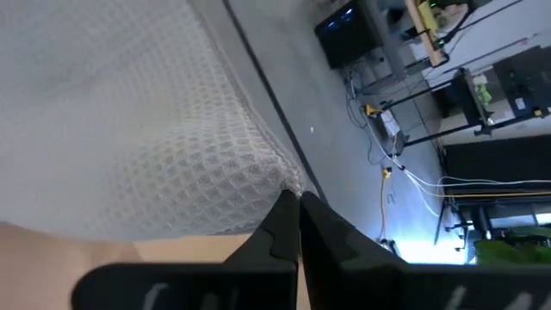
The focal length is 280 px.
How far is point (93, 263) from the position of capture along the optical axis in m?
0.301

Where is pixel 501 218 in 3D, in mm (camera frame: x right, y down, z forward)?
(2915, 797, 3546)

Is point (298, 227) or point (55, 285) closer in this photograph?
point (298, 227)

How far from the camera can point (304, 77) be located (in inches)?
93.85

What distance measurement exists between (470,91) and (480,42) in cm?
102.6

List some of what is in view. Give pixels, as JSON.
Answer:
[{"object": "towel", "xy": [286, 182]}]

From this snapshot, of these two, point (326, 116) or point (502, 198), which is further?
point (502, 198)

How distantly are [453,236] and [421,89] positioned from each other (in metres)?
2.140

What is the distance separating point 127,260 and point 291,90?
2.001m

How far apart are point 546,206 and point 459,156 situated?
1.091 meters

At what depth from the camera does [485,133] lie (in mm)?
2564

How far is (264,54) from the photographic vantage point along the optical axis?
209.1 centimetres

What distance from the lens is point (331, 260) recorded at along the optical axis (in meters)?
0.065

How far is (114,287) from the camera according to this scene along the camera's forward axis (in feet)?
0.115

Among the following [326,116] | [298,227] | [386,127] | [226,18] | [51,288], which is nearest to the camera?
[298,227]

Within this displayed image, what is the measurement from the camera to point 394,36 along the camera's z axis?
2765mm

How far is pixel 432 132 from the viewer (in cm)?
388.9

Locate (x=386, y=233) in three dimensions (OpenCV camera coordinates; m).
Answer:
(1.057, 0.730, 2.623)
